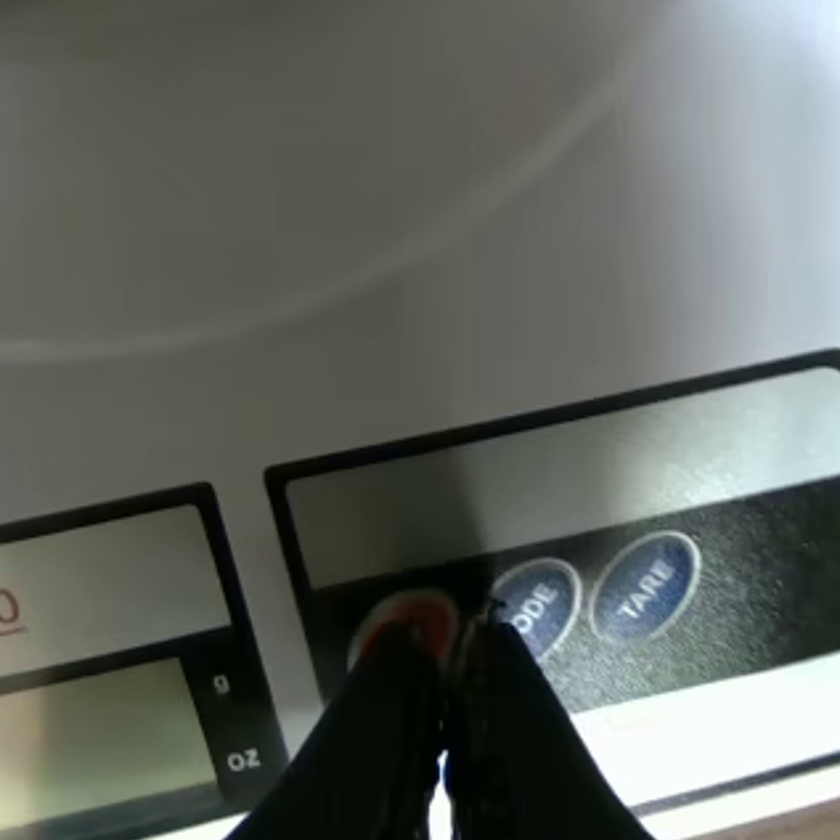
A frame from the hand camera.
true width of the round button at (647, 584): 15mm
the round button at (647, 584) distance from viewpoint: 101mm
